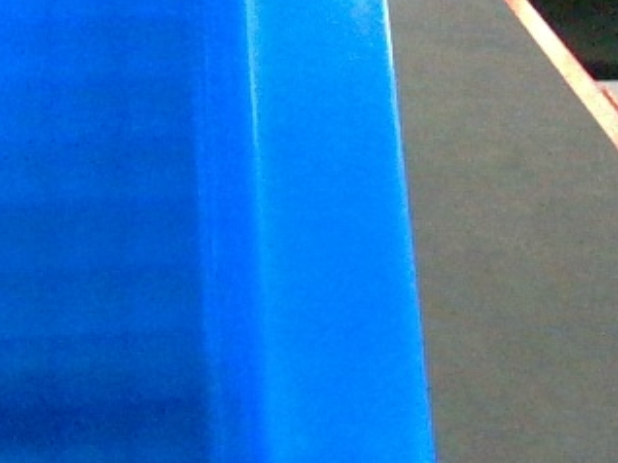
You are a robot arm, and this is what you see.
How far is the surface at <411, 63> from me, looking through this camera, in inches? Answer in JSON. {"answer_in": 33.8}
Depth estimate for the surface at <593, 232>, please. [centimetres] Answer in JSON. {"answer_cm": 59.6}
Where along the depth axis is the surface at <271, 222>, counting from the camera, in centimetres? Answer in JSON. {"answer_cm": 7.7}
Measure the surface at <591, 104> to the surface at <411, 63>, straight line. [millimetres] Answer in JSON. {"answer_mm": 189}
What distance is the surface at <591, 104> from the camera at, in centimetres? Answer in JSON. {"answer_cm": 77.7}
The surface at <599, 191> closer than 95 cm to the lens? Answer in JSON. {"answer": true}
